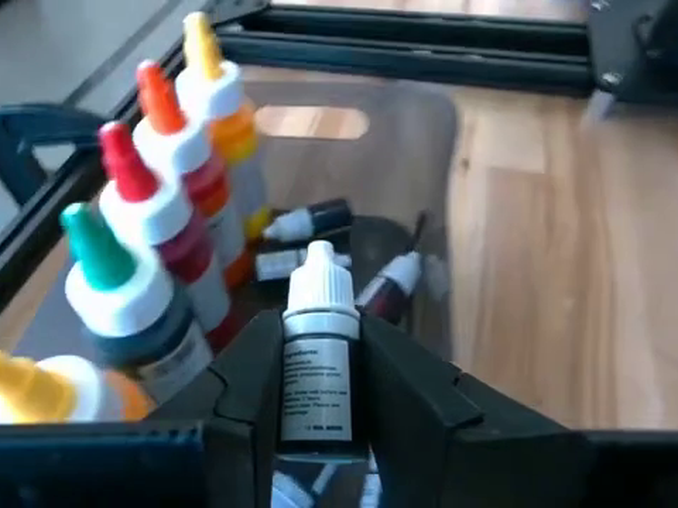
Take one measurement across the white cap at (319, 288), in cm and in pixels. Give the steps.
Actual size ≈ 1.5 cm
Edge pixels: (290, 288), (352, 289)
Size in the image = √((352 - 290)² + (289 - 288)²) = 62 px
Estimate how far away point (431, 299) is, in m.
0.234
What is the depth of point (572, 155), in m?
0.290
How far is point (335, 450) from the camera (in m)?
0.087
